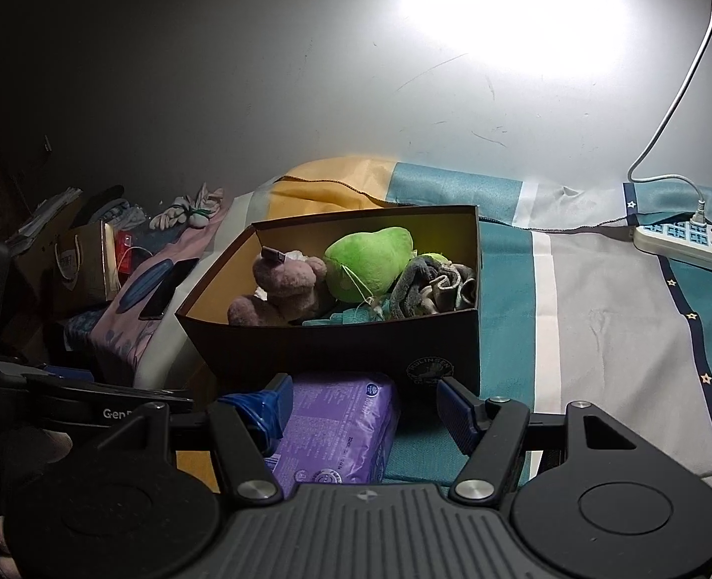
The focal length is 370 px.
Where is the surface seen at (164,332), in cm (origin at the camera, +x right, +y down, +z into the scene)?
(-30.1, 6.7, 52.6)

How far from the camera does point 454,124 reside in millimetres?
595

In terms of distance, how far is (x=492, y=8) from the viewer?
0.439 m

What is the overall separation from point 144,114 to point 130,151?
0.531ft

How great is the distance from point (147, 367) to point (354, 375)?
14.31 inches

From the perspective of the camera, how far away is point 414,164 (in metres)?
0.662

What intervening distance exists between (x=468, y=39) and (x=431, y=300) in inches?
17.66

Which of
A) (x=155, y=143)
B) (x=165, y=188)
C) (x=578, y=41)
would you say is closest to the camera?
(x=578, y=41)

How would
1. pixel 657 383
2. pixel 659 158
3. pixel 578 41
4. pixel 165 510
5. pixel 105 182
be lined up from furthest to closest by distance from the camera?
pixel 105 182, pixel 659 158, pixel 578 41, pixel 657 383, pixel 165 510

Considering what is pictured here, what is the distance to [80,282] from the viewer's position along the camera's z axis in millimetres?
713

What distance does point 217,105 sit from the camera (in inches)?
29.47

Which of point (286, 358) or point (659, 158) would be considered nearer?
point (286, 358)

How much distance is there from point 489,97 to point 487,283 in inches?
12.84

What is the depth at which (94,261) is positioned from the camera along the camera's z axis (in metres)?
0.711

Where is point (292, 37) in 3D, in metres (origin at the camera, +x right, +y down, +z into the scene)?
(-0.127, -0.489, 0.593)

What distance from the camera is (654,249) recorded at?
1.392 ft

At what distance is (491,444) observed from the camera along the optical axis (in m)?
0.071

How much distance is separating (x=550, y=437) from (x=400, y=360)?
0.788 feet

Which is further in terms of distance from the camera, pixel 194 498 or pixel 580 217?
pixel 580 217

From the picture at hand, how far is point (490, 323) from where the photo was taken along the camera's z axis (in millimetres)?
419

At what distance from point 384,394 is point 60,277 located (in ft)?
2.911

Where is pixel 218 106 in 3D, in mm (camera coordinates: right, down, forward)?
(-324, -426, 751)

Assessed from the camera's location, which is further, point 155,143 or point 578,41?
point 155,143
